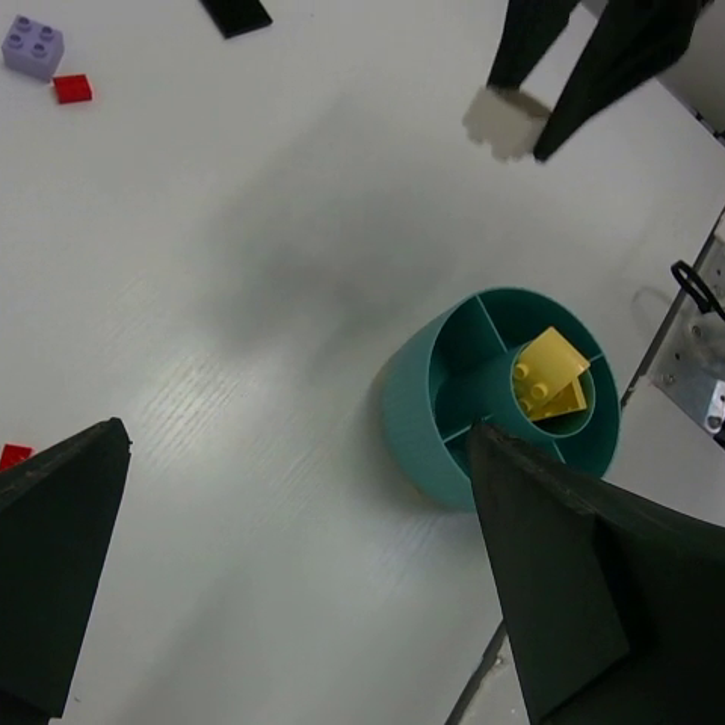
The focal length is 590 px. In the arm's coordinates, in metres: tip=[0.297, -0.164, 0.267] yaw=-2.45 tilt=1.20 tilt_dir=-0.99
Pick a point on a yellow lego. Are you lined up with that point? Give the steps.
Yellow lego: pixel (549, 366)
Spot straight below the gripper: (202, 509)
Offset right in the picture: about 0.184 m
Offset up in the picture: about 0.075 m
Picture right, in the arm's axes = (cos(yaw), sin(yaw)) = (cos(-2.45), sin(-2.45)) = (-0.770, -0.638)
Picture up, in the arm's axes = (-sin(yaw), cos(yaw)) = (0.638, -0.770)
Move = offset right * picture right + offset up * picture up = 0.184 * (-0.770, -0.638) + 0.075 * (0.638, -0.770) = (-0.094, -0.175) m
Goal = tip + move = (0.297, -0.164) + (-0.094, -0.175) = (0.203, -0.339) m
Distance to move = sqrt((-0.094)^2 + (-0.175)^2) = 0.199 m
Lined up (within 0.02 m)? 0.199 >= 0.02, so no
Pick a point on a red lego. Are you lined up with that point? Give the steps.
Red lego: pixel (71, 89)
Spot straight below the gripper: (202, 509)
Offset right in the picture: about -0.114 m
Offset up in the picture: about 0.294 m
Picture right, in the arm's axes = (cos(yaw), sin(yaw)) = (cos(-2.45), sin(-2.45)) = (-0.770, -0.638)
Picture up, in the arm's axes = (-sin(yaw), cos(yaw)) = (0.638, -0.770)
Move = offset right * picture right + offset up * picture up = -0.114 * (-0.770, -0.638) + 0.294 * (0.638, -0.770) = (0.275, -0.154) m
Goal = tip + move = (0.297, -0.164) + (0.275, -0.154) = (0.572, -0.318) m
Distance to move = sqrt(0.275^2 + (-0.154)^2) = 0.315 m
Lined up (within 0.02 m)? 0.315 >= 0.02, so no
